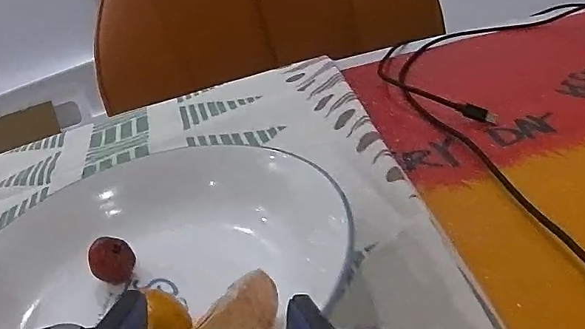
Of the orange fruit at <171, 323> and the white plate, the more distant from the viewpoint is the white plate.
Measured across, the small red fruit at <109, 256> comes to 1 inch.
